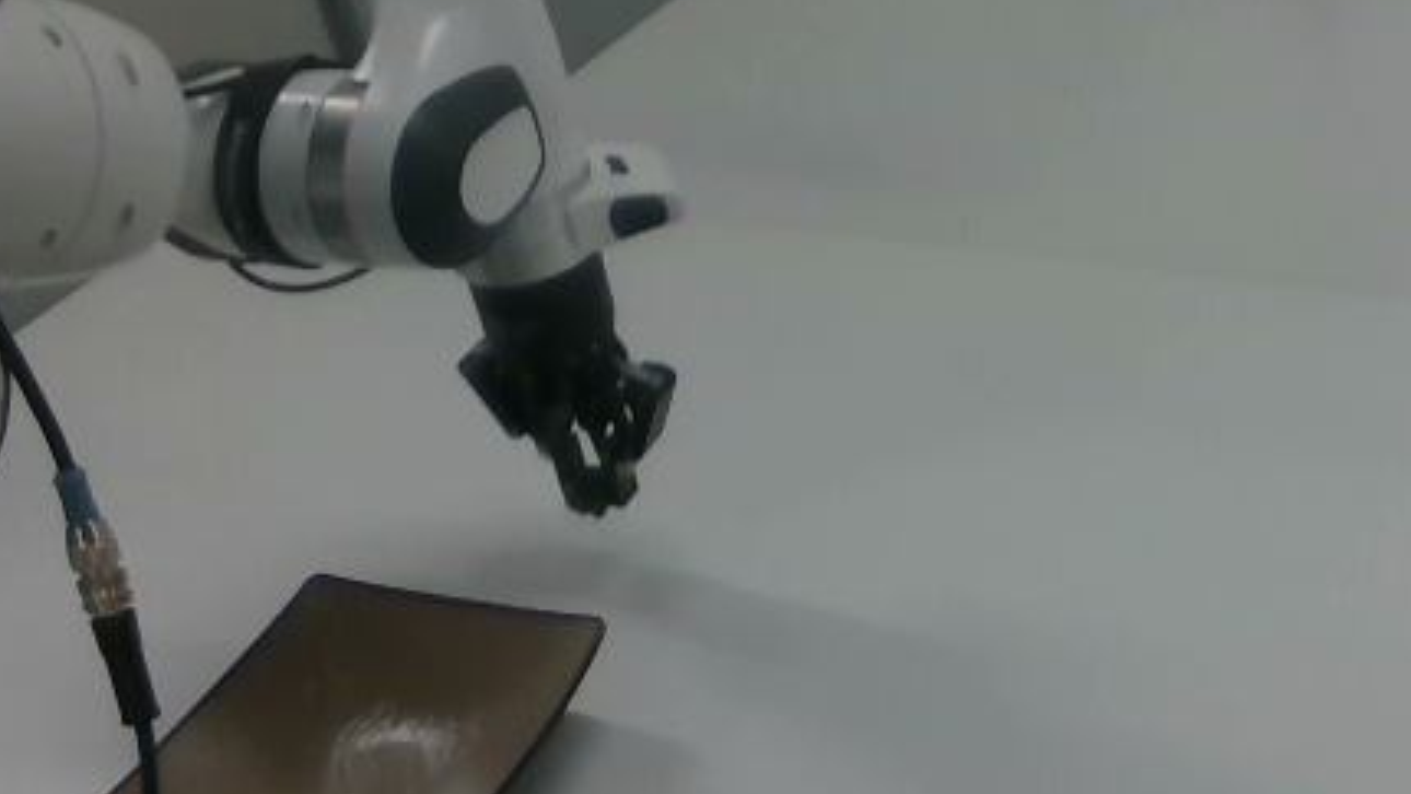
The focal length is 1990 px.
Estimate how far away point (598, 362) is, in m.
1.113
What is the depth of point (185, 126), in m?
0.753
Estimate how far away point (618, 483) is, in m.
1.176
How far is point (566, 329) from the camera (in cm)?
108.9
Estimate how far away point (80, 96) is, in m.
0.699
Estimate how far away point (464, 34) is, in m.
0.963
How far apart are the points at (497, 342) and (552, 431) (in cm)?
9.0
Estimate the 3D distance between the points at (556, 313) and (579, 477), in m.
0.155
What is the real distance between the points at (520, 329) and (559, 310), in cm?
2.5
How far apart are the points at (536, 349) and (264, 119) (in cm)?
21.0
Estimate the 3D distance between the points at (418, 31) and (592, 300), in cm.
19.9
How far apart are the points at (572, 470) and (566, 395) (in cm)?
8.3
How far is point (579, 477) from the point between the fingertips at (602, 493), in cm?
1.7
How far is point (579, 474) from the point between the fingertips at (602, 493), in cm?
1.8
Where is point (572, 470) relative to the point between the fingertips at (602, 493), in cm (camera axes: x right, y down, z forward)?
-1.7, -1.4, -0.5
